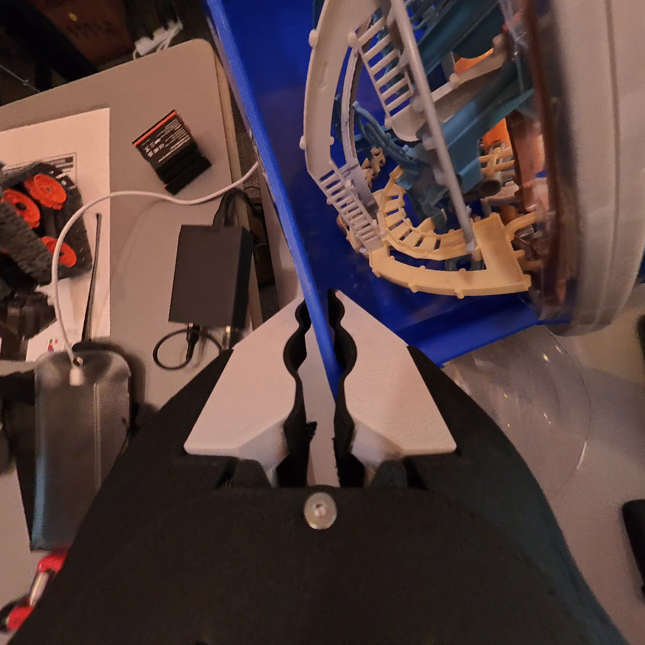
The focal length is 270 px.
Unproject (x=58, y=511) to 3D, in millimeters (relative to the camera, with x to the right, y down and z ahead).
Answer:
(-262, 188, 269)

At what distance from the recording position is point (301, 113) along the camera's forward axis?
0.632 ft

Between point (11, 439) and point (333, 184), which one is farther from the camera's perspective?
point (11, 439)

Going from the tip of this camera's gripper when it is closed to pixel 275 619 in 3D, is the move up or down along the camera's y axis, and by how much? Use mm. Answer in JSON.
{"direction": "down", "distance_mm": 57}

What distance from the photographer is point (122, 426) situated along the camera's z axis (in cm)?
27.1

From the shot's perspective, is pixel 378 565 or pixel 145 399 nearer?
pixel 378 565

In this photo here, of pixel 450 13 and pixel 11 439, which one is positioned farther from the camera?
pixel 11 439

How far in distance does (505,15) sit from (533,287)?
9.9 cm

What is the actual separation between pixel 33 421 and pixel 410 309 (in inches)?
16.55

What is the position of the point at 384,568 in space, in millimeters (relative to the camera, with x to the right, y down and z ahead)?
(10, 39, 42)

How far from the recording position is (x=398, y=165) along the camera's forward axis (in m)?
0.139

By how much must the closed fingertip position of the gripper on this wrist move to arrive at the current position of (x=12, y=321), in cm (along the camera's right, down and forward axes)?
(-36.6, 1.5, 16.8)

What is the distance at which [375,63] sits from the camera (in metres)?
0.160

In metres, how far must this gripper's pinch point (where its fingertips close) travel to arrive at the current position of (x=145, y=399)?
0.253

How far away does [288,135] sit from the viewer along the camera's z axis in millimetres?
191

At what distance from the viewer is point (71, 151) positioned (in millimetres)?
331

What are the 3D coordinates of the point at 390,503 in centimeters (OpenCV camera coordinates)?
(1.3, 3.3, 5.0)

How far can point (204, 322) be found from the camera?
25.9 cm

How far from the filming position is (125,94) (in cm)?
32.8

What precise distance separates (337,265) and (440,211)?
0.236ft

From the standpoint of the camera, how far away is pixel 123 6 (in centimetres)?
137.3

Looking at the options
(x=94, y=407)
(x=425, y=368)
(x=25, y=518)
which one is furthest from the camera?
(x=25, y=518)

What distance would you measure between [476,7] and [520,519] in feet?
0.458

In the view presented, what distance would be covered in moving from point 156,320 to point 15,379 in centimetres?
15.7

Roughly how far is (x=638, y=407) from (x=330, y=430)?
0.347 meters

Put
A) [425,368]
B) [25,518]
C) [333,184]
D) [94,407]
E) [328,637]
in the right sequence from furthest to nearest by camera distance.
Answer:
[25,518] → [94,407] → [333,184] → [425,368] → [328,637]

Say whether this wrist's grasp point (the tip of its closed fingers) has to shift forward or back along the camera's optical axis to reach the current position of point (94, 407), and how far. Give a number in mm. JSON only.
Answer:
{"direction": "forward", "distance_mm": 122}
